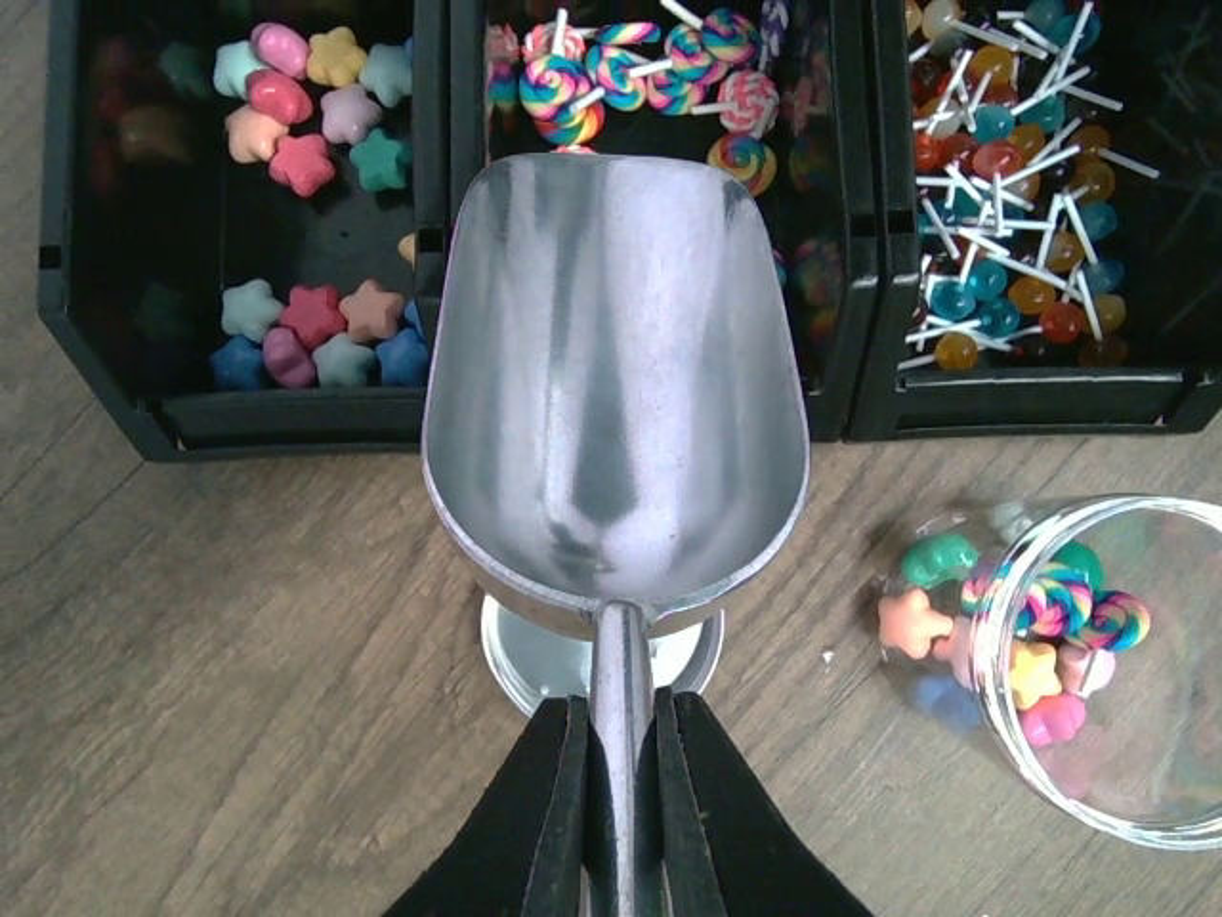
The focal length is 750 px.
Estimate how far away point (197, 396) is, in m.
0.248
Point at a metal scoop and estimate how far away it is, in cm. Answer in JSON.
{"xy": [611, 384], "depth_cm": 11.8}
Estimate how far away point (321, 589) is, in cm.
28.5
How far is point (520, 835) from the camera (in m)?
0.060
